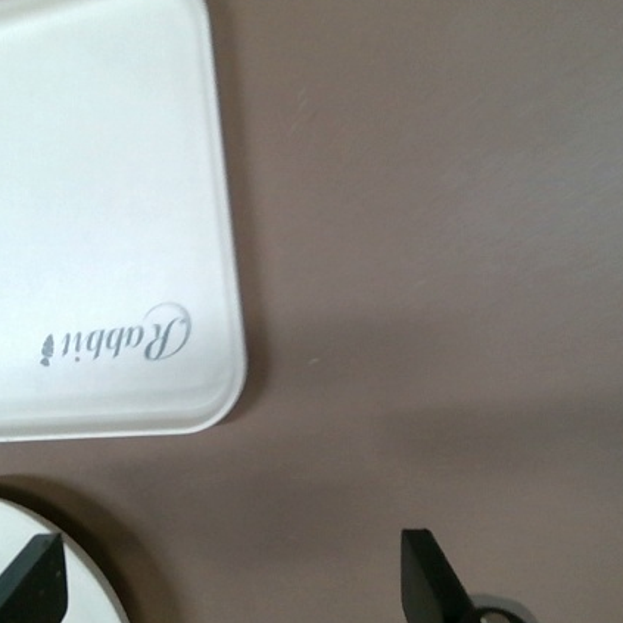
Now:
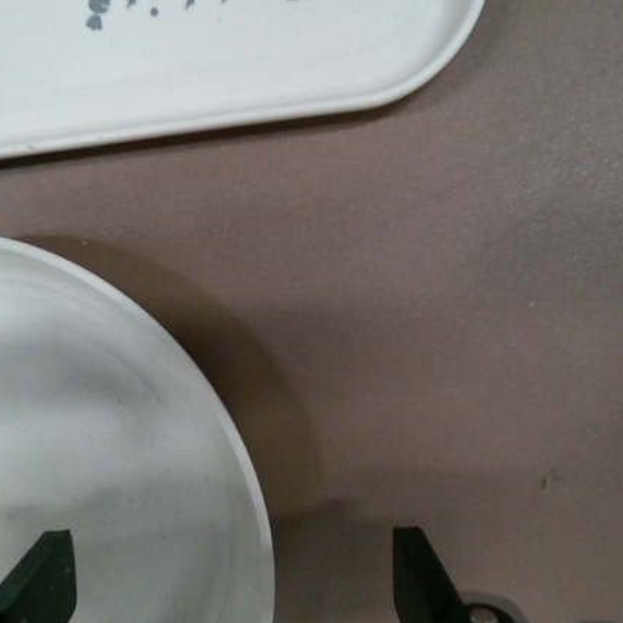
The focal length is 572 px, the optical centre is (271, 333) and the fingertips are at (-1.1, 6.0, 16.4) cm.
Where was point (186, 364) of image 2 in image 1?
[98, 581]
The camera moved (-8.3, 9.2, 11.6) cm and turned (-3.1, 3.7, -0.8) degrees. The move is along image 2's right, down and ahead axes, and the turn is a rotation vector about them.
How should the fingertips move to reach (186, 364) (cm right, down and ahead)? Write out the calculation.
In image 1: (98, 581)
Lens distortion: small
Corrected for the turn = (98, 581) rotated by (3.1, -3.7, 0.8) degrees = (58, 547)
Parallax in y = 547 - 364 = 183 px
Pixels from centre = 547 - 333 = 214 px
Depth = (focal length * move down - pixels from centre * move ahead) / parallax = (572 * 9.2 - 214 * 11.6) / 183 = (5262.4 - 2482.4) / 183 = 2780 / 183 = 15.2 cm
Right of the camera = (x - centre x) * depth / focal length = (186 - 271) * 15.2 / 572 = -2.3 cm
Down from the camera = (y - centre y) * depth / focal length = (364 - 333) * 15.2 / 572 = 0.8 cm
From the fingertips = (right, down, depth) - fingertips = (-2.3, 0.8, 15.2) - (-1.1, 6.0, 16.4) = (-1.2, -5.2, -1.2) cm
If I closed now, would that point be between the fingertips? no
